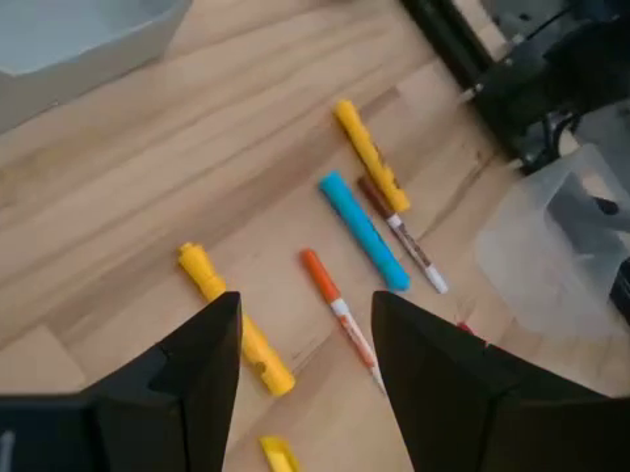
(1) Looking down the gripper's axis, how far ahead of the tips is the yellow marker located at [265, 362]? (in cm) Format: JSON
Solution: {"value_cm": 14.4}
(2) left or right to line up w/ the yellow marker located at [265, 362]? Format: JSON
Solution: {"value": "left"}
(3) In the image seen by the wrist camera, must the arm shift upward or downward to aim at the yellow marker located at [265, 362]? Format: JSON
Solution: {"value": "down"}
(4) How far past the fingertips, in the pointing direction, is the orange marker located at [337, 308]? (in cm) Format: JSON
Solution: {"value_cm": 20.4}
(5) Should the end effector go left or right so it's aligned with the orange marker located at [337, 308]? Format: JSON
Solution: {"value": "right"}
